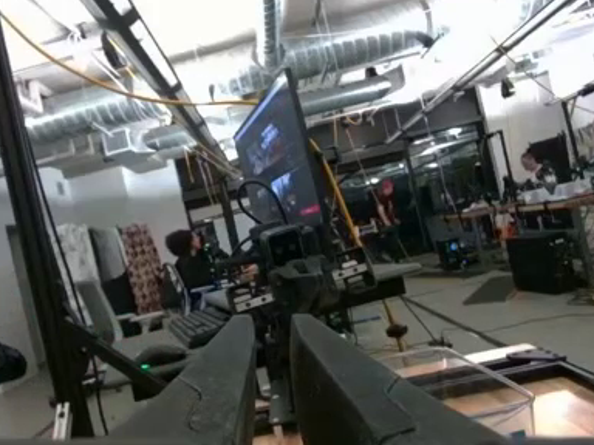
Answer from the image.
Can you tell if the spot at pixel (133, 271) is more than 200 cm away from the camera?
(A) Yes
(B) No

A

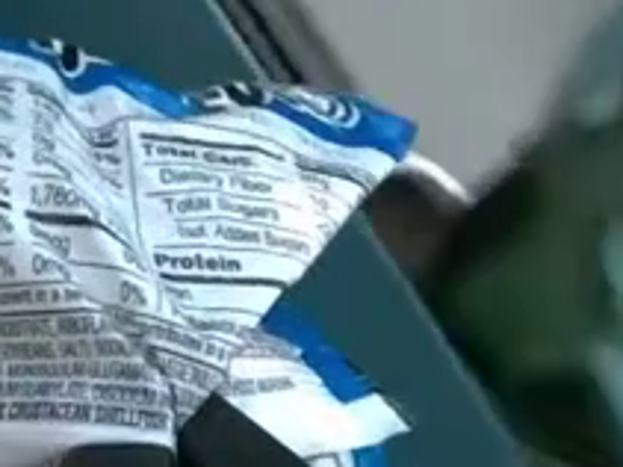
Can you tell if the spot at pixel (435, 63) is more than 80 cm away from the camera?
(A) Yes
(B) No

A

